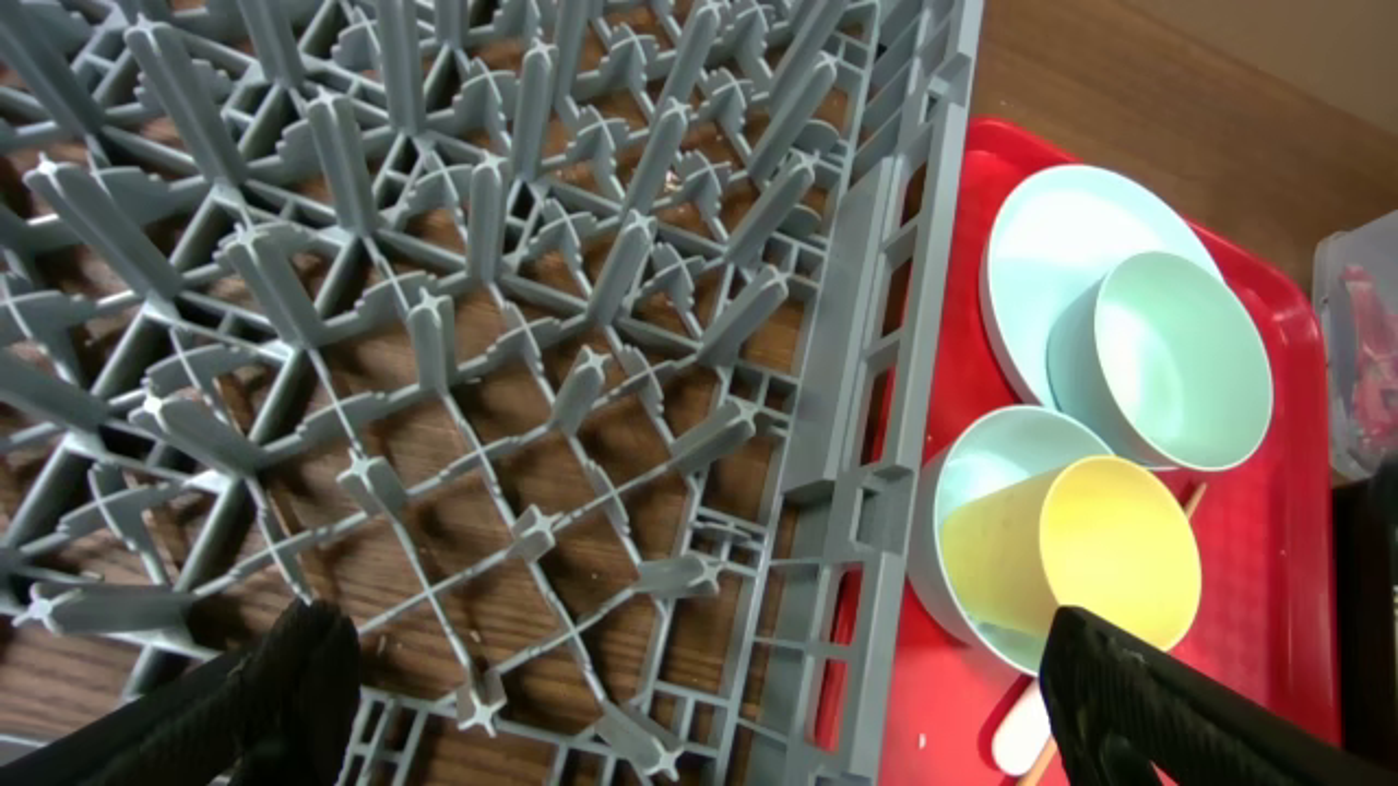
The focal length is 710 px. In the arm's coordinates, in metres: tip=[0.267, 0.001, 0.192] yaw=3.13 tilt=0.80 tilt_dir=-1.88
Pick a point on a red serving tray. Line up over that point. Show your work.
Red serving tray: pixel (1259, 642)
Spot straight below the gripper: (547, 624)
Error right in the image ≈ 0.391 m
Error up in the image ≈ -0.009 m
Image right, in the arm's axes = (cos(yaw), sin(yaw)) = (cos(3.13), sin(3.13)) = (-1.000, 0.012)
Image up, in the arm's axes = (-sin(yaw), cos(yaw)) = (-0.012, -1.000)
Move = error right × image right + error up × image up = 0.391 × (-1.000, 0.012) + (-0.009) × (-0.012, -1.000) = (-0.391, 0.014) m
Target = tip + move = (0.267, 0.001) + (-0.391, 0.014) = (-0.124, 0.015) m
Length of the move = √((-0.391)² + 0.014²) = 0.391 m
Lined up before moving (within 0.02 m)? 0.391 ≥ 0.02, so no
